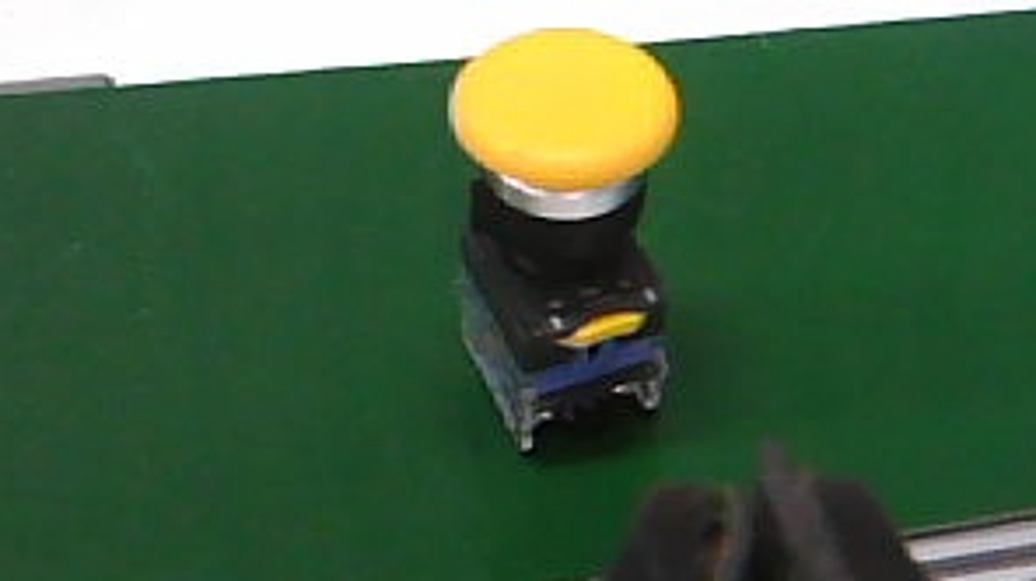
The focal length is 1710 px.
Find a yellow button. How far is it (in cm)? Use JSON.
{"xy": [568, 106], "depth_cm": 29.1}
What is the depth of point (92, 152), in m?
0.37
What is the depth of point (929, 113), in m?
0.41
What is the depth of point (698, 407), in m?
0.34
